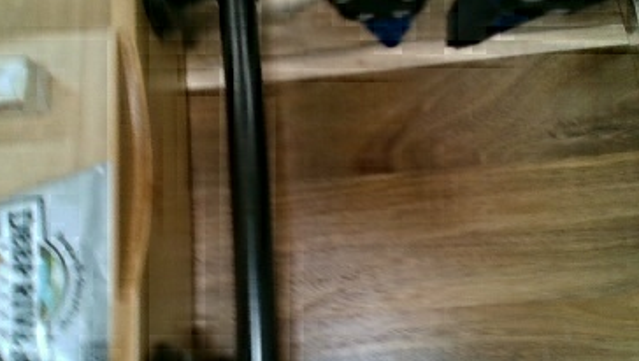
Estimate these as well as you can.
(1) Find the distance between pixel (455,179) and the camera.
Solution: 345 millimetres
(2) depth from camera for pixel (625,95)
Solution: 349 millimetres
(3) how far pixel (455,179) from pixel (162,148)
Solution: 180 millimetres
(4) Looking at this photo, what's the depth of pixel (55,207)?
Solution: 315 millimetres
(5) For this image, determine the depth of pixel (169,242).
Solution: 301 millimetres
